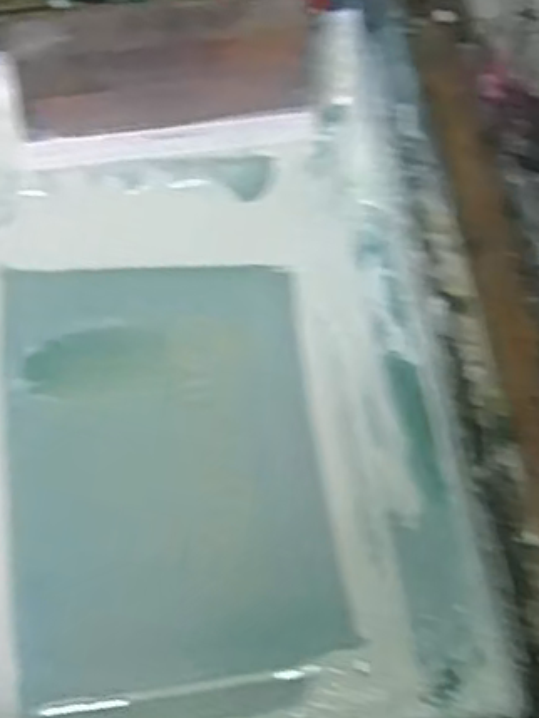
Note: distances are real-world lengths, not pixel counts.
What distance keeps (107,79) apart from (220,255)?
0.418ft

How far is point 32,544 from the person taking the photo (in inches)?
21.12

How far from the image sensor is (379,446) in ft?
1.85

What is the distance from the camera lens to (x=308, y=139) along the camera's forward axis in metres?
0.62

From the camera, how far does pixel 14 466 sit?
549 millimetres

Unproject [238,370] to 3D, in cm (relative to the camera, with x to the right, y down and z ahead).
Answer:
(-1.8, 0.7, 57.6)

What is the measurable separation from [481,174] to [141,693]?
36.6 centimetres

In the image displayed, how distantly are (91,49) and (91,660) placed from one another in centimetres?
34.9

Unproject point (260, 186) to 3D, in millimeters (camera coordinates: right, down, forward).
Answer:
(-6, -108, 617)

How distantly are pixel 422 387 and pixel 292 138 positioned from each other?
17.7cm

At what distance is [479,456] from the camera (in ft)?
1.74

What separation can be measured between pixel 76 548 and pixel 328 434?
15.3 centimetres

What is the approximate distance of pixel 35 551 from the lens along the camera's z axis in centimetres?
53.6

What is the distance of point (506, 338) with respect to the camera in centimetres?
61.0

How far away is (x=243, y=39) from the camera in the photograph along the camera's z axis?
1.963 feet

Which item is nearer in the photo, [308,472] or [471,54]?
[308,472]

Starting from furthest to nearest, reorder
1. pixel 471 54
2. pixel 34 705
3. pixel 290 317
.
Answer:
pixel 471 54 → pixel 290 317 → pixel 34 705

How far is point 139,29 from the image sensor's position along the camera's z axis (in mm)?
585

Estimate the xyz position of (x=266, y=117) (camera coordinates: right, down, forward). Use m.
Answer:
(-0.002, -0.152, 0.620)

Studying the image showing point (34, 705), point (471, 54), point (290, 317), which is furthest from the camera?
point (471, 54)

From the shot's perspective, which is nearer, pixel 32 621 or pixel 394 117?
pixel 32 621

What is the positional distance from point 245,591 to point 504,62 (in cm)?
37.8
